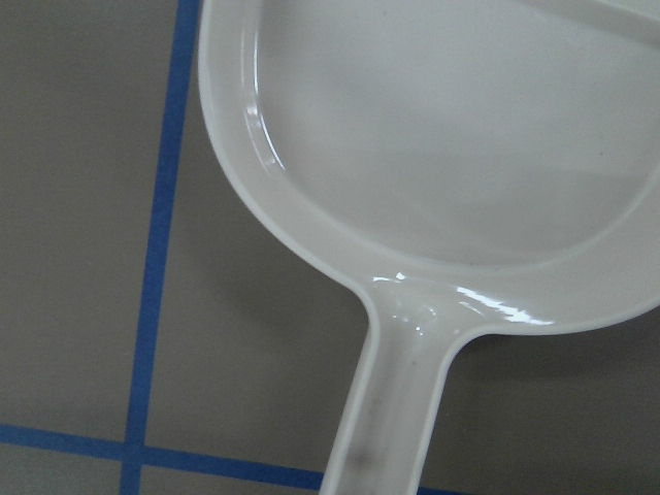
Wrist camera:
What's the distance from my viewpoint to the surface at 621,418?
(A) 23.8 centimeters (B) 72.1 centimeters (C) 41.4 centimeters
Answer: (A) 23.8 centimeters
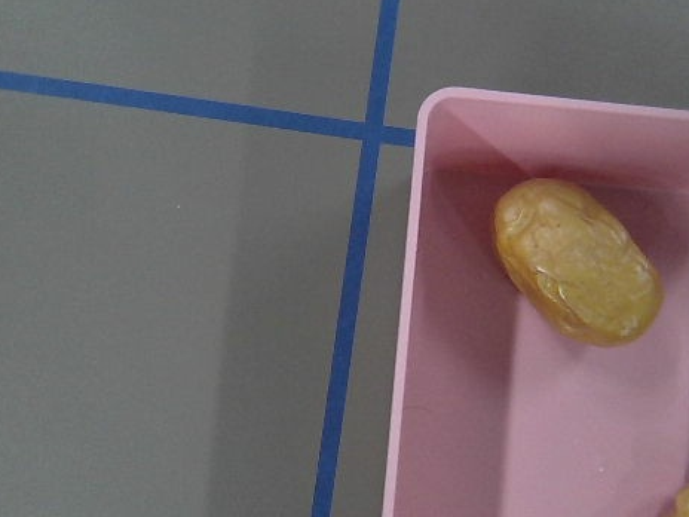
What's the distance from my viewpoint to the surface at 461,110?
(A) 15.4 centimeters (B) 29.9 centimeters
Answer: (B) 29.9 centimeters
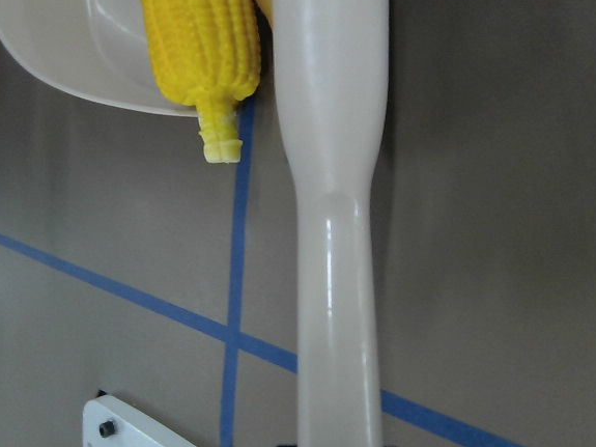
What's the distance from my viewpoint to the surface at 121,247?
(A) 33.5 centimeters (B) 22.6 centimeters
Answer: (A) 33.5 centimeters
